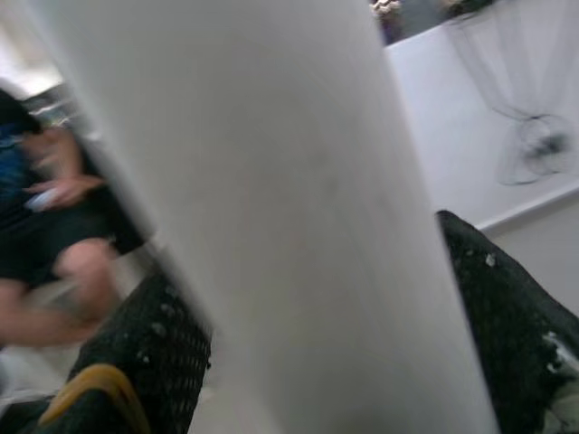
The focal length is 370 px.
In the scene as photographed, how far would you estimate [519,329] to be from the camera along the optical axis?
0.198 feet

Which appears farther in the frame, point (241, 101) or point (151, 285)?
point (151, 285)

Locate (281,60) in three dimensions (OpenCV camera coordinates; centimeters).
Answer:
(-0.1, -2.0, 4.8)

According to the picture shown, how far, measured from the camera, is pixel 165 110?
0.162 feet

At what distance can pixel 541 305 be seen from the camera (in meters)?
0.06

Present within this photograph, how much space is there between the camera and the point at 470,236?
0.243 feet

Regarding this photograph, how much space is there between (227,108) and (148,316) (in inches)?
1.58

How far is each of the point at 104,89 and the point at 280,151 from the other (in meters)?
0.03

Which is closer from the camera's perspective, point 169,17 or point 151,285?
point 169,17

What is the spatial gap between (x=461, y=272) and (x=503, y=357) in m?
0.02

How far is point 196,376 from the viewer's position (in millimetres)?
71

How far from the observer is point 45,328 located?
852 millimetres

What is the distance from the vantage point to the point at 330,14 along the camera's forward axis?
0.162ft

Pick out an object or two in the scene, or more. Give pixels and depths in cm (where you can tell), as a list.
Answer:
- seated person (54,207)
- leg (270,207): 5.3 cm

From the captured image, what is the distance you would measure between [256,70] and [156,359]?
0.165ft

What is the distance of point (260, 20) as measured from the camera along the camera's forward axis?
0.05m

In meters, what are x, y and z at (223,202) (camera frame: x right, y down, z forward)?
(-0.010, -0.001, 0.053)
